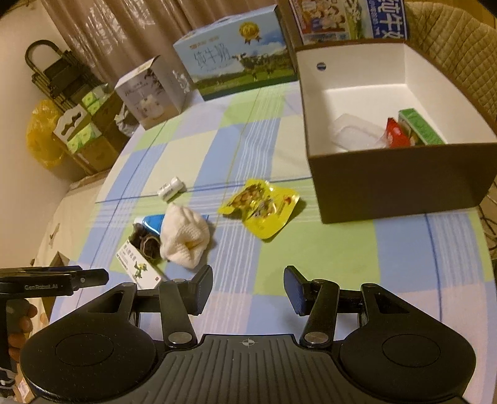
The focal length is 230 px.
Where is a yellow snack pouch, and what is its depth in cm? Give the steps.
Location: (266, 205)
Opposite edges: (245, 226), (272, 185)
Size in pixels = √((272 - 245)² + (226 - 185)²) = 49 px
Actual size ≈ 7.1 cm
Depth = focal length × actual size / size in pixels = 230 × 7.1 / 49 = 33.3 cm
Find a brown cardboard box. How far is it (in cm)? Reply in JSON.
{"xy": [371, 79], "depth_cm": 39.2}
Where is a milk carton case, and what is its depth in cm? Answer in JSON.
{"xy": [240, 52], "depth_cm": 46.6}
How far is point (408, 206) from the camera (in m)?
0.230
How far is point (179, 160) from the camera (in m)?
0.485
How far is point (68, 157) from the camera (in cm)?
122.0
